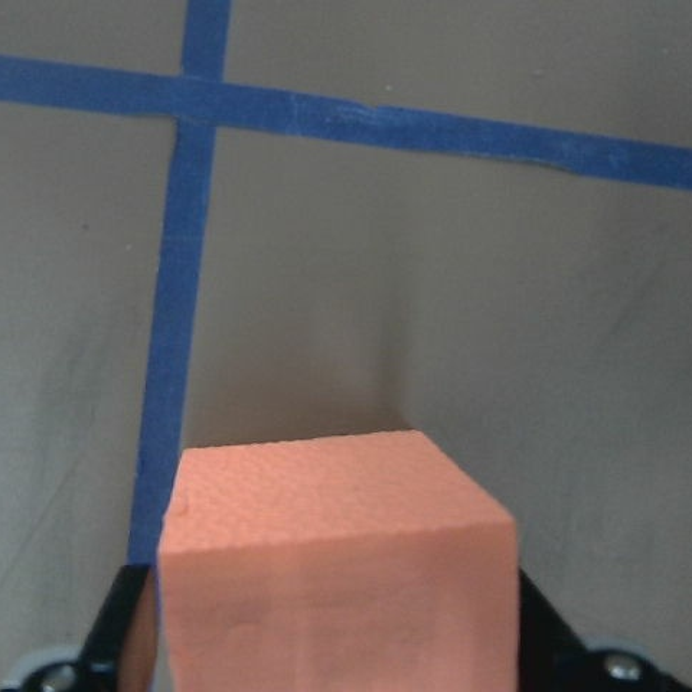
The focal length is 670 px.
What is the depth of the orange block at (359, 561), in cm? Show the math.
True span ≈ 5.9 cm
Edge pixels: (159, 561), (516, 561)
Span in pixels = 516 − 159 = 357 px
Distance = focal length × true span ÷ span in pixels = 670 × 5.9 ÷ 357 = 11.1 cm
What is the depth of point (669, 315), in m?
0.17
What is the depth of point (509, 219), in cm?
16.3
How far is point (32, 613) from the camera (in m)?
0.17
